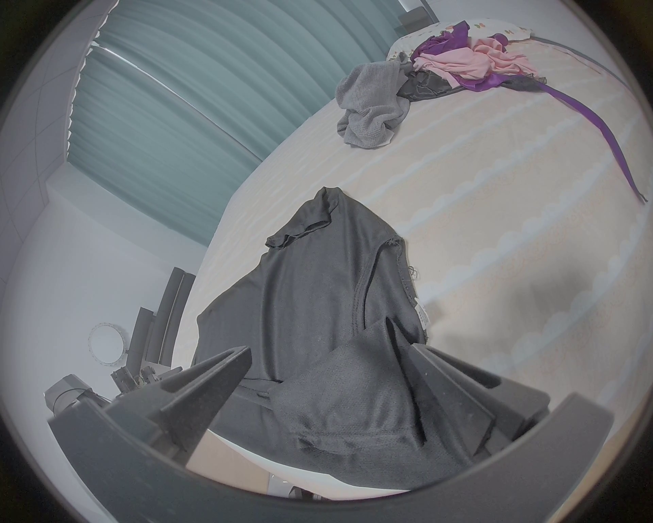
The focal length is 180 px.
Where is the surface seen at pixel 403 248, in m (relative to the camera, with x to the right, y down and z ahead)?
(0.078, -0.013, 0.169)

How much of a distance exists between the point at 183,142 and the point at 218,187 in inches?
22.53

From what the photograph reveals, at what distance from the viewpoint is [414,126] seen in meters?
0.244

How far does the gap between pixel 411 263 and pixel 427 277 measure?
22 millimetres

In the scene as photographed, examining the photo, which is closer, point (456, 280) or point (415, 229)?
point (456, 280)

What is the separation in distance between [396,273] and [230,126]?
1.718 m

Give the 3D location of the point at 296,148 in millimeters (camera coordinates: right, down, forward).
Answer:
(-128, -482, 667)

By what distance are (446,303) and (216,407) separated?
0.166m

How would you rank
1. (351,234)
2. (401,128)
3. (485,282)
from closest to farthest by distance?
(485,282), (351,234), (401,128)

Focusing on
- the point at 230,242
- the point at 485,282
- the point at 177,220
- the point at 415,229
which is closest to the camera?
the point at 485,282

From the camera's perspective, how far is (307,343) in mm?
193

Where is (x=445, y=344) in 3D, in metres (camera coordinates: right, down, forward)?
(0.093, 0.064, 0.113)

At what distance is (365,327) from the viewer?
161mm

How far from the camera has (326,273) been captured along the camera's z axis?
220 mm

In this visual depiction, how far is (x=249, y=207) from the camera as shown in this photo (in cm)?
66.5

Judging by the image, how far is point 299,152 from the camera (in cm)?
58.7

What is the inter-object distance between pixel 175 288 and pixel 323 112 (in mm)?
2374

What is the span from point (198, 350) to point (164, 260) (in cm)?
221.0

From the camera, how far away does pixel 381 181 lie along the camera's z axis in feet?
0.774

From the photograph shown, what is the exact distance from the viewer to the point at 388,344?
12.6 cm

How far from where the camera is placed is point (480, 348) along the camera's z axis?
0.095 metres

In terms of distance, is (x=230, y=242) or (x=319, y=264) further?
(x=230, y=242)
